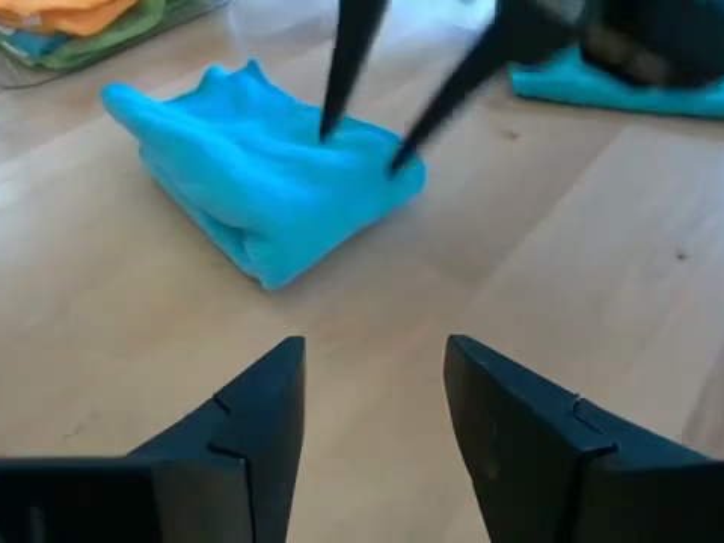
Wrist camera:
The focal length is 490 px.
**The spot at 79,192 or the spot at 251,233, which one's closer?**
the spot at 251,233

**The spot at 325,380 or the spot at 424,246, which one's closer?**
the spot at 325,380

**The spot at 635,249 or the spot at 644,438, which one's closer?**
the spot at 644,438

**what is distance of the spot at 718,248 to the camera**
0.262 m

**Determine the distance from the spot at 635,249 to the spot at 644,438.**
0.224 m

